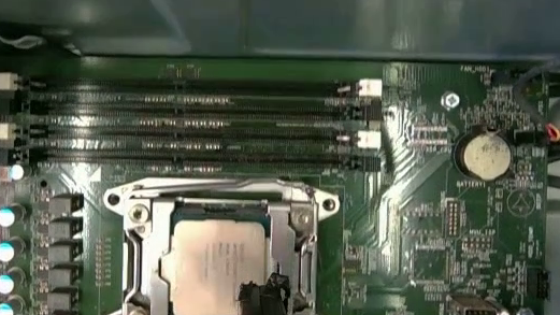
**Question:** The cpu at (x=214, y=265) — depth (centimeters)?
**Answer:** Approximately 18.0 cm.

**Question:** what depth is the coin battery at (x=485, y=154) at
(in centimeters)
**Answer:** Approximately 18.1 cm.

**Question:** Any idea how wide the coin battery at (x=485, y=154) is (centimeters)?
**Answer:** Approximately 2.4 cm.

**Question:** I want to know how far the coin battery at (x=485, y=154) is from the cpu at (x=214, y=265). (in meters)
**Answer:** Approximately 0.125 m.

